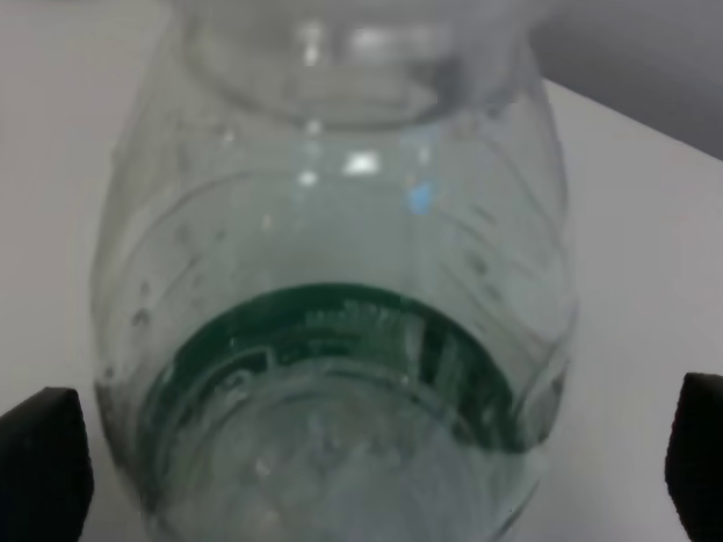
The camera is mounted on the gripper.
* **more distant: the spot at pixel (717, 398) or the spot at pixel (671, 208):** spot at pixel (671, 208)
* **the spot at pixel (139, 28) to the spot at pixel (573, 144) dist (metres):** 0.182
* **the spot at pixel (573, 144) distance from lens (metres):** 0.247
* **nearest to cam (the spot at pixel (609, 96)|the spot at pixel (706, 24)):** spot at pixel (706, 24)
* **d(the spot at pixel (706, 24), the spot at pixel (717, 398)) (metres):** 0.197
* **depth to the spot at pixel (139, 28) (metres):** 0.294
* **camera range to the spot at pixel (514, 345) (metres):** 0.191
